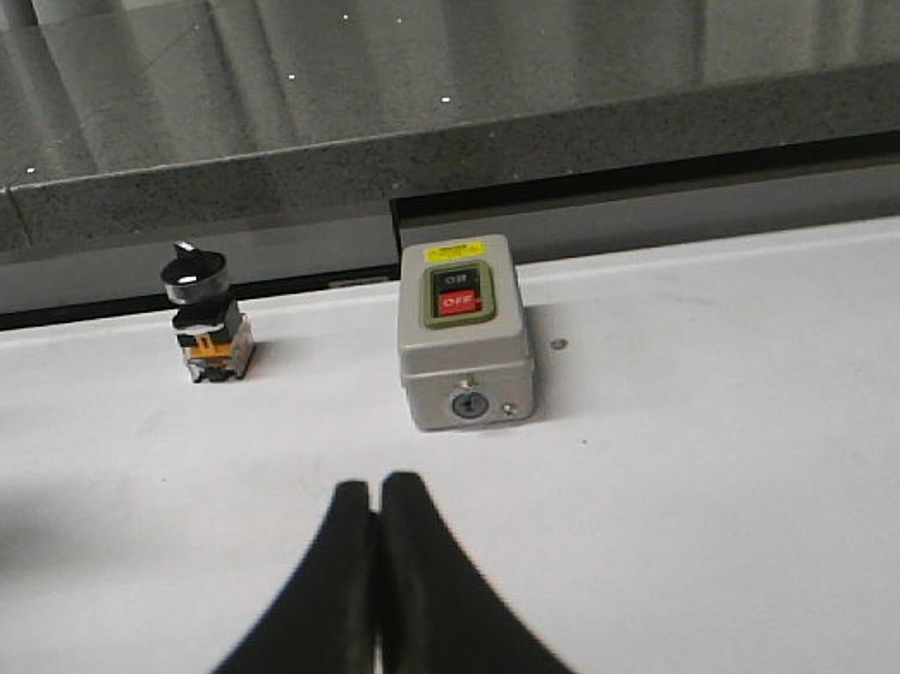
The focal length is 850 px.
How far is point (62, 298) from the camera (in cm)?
55.1
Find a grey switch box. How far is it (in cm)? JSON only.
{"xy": [465, 351], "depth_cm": 36.8}
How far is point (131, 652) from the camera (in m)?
0.32
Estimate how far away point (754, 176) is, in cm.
48.7
